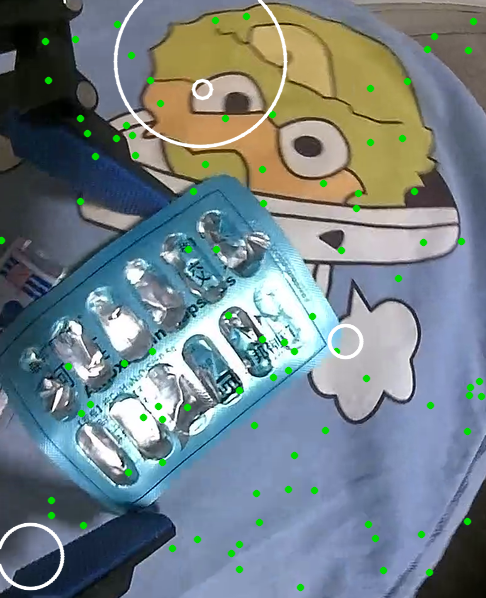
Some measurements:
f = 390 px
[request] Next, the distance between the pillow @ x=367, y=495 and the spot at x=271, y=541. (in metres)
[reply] about 0.038 m
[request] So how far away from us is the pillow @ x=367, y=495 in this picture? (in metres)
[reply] about 0.118 m
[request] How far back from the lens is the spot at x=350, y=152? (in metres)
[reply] about 0.139 m
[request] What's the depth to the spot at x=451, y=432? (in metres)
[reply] about 0.126 m
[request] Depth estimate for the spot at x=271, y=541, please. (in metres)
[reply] about 0.113 m
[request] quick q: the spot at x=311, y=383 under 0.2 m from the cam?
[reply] yes
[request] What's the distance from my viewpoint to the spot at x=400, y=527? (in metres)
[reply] about 0.116 m
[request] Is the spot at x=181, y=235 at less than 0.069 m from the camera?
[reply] no
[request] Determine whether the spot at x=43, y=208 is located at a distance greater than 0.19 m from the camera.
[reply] no
